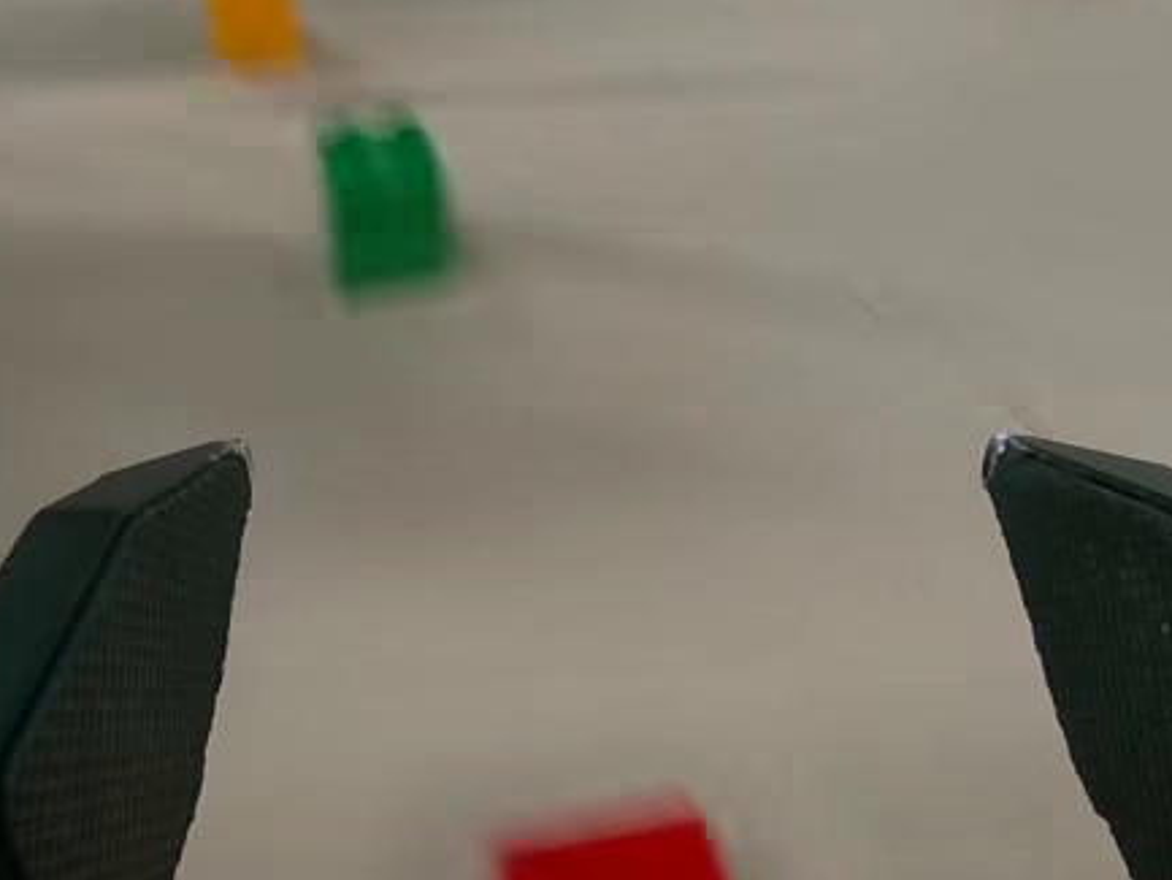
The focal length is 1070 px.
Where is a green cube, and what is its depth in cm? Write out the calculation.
Position in the image: (391, 234)
Opposite edges: (375, 114), (396, 283)
Size in pixels = √((396 - 375)² + (283 - 114)²) = 170 px
Actual size ≈ 4.6 cm
Depth = focal length · actual size / size in pixels = 1070 · 4.6 / 170 = 29.0 cm
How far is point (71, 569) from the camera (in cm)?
7.0
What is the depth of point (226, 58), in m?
0.38
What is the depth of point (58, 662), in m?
0.06
